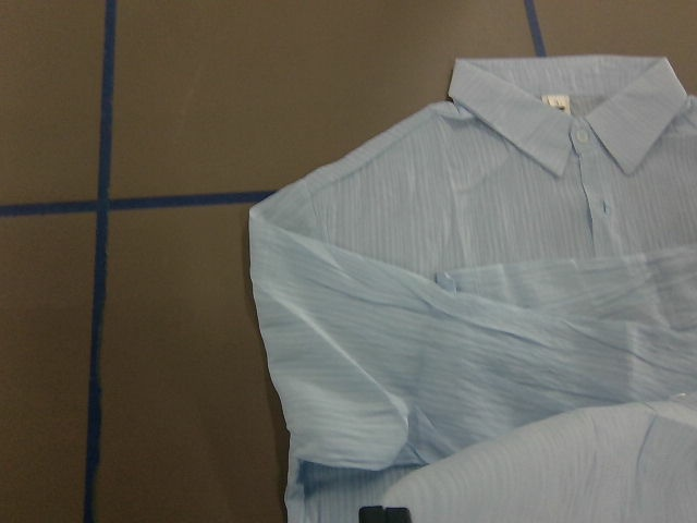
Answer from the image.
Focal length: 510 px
distance between the surface at (536, 448) and the surface at (361, 17) - 40.5 cm.
estimated depth of the surface at (151, 184) - 42.3 cm.
the surface at (428, 107) distance from viewpoint - 45.5 cm.
the surface at (361, 17) z-depth - 47.8 cm.
farther from camera (the surface at (536, 448) vs the surface at (35, 472)) - The surface at (35, 472).
